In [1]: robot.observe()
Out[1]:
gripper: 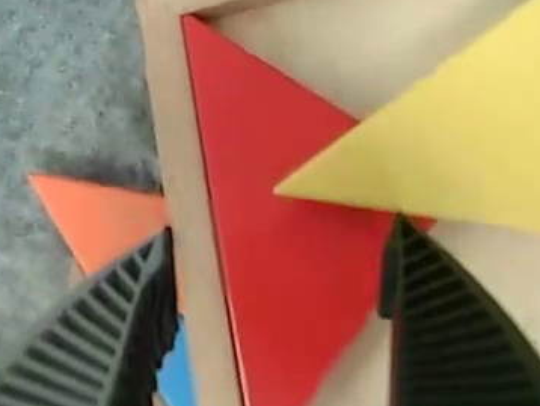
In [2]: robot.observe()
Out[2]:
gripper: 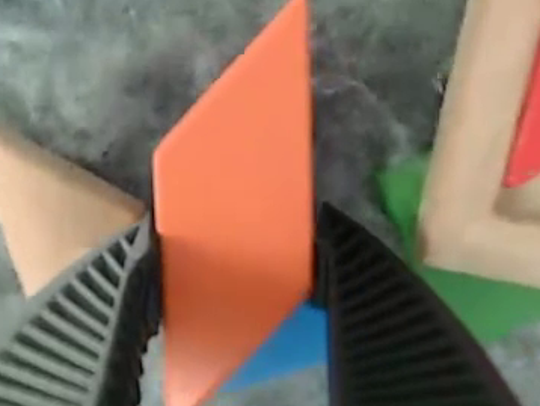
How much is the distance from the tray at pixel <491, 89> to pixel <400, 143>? About 0.9in.
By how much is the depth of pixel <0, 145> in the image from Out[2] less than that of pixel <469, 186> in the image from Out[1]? 0.9in.
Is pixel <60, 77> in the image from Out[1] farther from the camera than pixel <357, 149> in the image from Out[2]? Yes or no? Yes.
